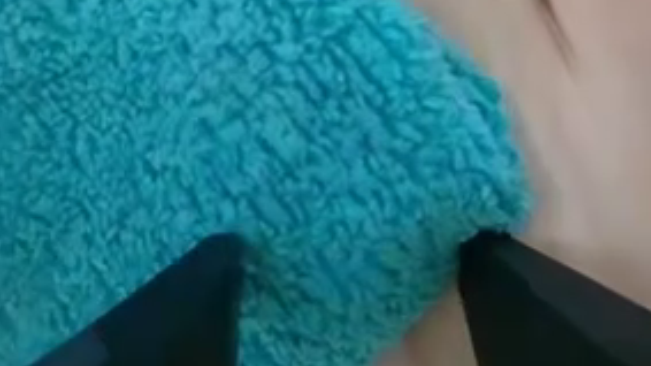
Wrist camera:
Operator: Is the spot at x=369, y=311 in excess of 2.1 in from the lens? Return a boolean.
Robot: true
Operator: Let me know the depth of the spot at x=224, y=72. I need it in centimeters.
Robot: About 11.2 cm from the camera.
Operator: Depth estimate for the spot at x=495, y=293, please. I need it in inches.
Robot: I'd estimate 3.7 in.
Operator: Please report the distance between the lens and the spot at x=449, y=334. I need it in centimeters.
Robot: Roughly 11.3 cm from the viewpoint.
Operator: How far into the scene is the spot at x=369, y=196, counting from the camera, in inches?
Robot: Looks like 4.3 in.
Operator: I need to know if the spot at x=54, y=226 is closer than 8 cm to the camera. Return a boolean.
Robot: false
